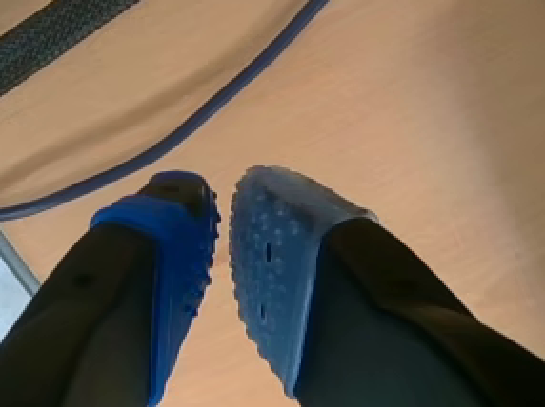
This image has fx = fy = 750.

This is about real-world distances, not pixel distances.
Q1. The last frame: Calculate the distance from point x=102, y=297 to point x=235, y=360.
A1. 27.9 cm

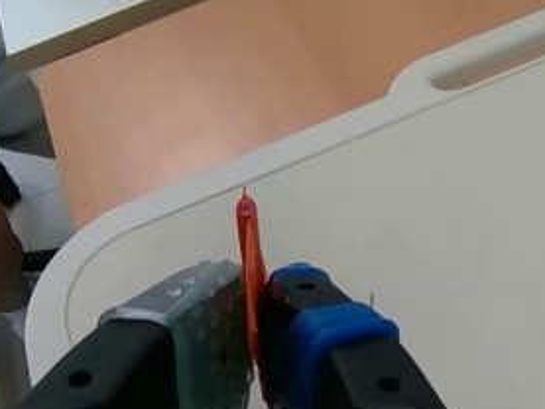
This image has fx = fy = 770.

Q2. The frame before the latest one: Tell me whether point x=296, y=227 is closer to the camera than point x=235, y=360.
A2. yes

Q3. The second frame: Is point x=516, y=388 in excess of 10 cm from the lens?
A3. yes

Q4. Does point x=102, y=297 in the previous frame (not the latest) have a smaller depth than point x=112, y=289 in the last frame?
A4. yes

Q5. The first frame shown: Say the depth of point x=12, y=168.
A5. 28.4 cm

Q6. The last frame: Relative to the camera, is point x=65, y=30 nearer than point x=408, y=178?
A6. no

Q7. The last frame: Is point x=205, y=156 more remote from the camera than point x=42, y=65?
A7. no

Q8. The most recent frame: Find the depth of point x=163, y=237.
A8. 35.5 cm

